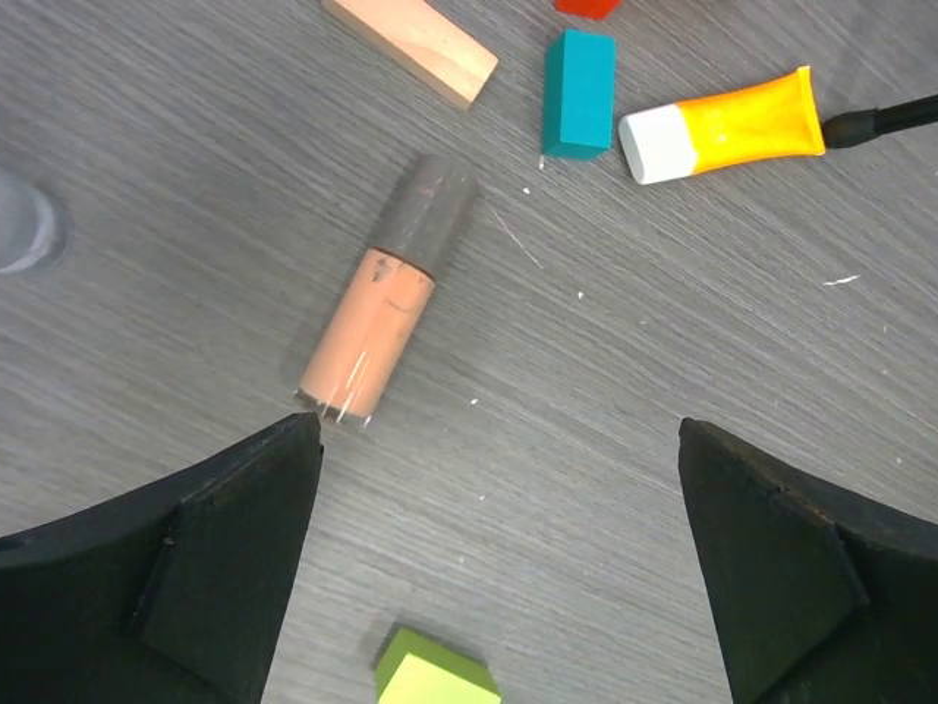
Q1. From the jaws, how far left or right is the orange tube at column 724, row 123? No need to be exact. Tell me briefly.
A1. From here, 11 cm to the right.

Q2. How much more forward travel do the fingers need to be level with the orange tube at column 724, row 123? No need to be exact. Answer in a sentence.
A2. The orange tube at column 724, row 123 is 20 cm ahead.

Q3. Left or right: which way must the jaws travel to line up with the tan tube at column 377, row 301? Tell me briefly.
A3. Going by the photo, left.

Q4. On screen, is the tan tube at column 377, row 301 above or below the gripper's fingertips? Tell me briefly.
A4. In the camera image, the tan tube at column 377, row 301 is above the gripper's fingertips.

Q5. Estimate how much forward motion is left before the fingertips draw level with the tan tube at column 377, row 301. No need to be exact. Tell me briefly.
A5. Roughly 10 cm ahead of the tips.

